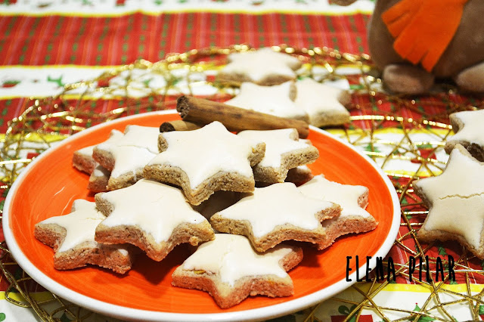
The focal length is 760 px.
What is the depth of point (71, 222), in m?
0.37
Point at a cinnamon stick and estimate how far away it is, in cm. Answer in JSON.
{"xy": [234, 116], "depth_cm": 42.9}
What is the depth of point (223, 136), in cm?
38.7
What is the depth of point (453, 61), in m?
0.53
